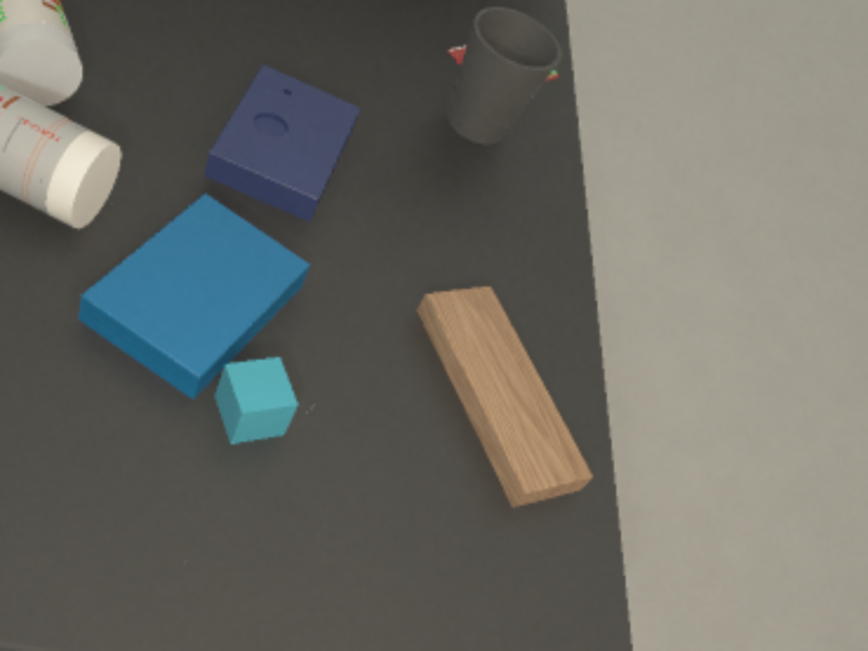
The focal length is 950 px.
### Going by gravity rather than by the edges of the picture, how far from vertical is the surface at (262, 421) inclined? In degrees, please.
Approx. 1 deg.

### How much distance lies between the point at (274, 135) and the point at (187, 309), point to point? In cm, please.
Approx. 17 centimeters.

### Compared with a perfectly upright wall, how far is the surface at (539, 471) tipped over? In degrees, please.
Approx. 90 deg.

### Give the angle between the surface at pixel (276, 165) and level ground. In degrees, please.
Approx. 1 deg.

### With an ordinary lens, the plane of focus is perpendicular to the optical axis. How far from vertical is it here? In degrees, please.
Approx. 46 deg.

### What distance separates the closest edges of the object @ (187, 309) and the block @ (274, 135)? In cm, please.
Approx. 4 centimeters.

